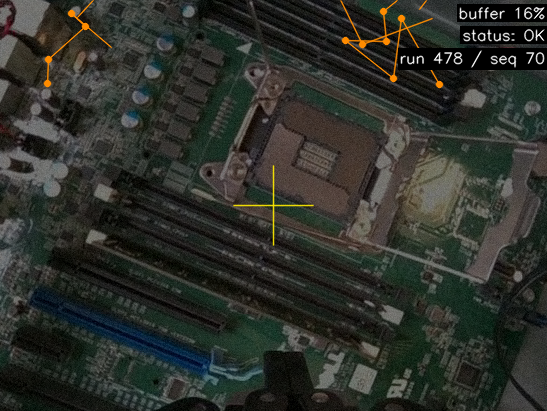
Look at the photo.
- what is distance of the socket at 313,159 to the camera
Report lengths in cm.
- 22.0 cm
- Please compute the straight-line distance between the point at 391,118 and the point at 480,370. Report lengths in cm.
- 14.2 cm
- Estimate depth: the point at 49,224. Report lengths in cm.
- 20.3 cm
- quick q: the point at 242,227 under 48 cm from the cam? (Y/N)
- Y
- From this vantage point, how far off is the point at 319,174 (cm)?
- 22.1 cm
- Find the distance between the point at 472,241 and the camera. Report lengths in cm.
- 23.1 cm
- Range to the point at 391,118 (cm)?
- 22.6 cm
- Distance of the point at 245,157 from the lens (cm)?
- 21.4 cm
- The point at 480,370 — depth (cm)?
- 22.9 cm
